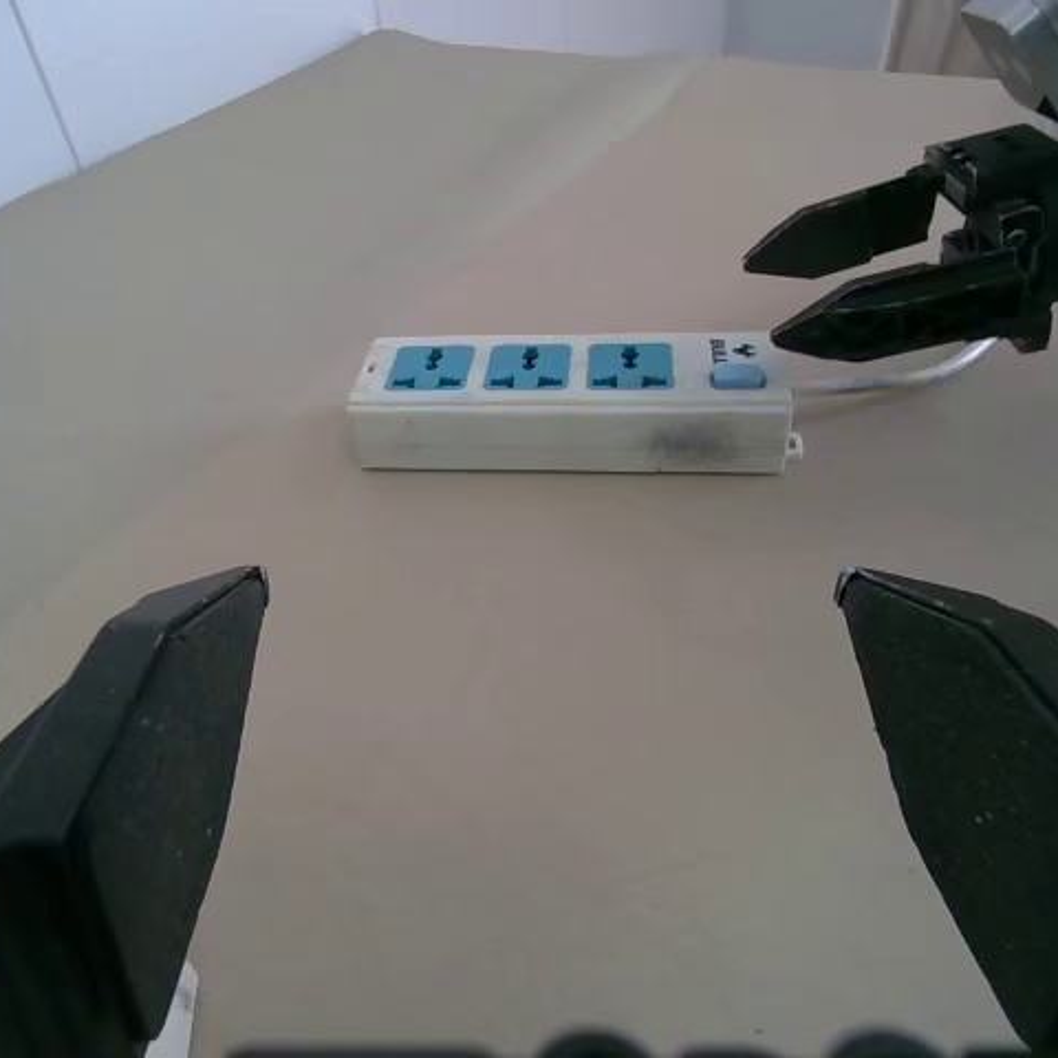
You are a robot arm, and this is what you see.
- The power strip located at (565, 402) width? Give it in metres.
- 0.059 m
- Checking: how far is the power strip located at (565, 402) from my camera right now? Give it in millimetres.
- Roughly 336 mm.
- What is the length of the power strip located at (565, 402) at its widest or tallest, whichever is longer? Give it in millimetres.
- About 172 mm, I think.
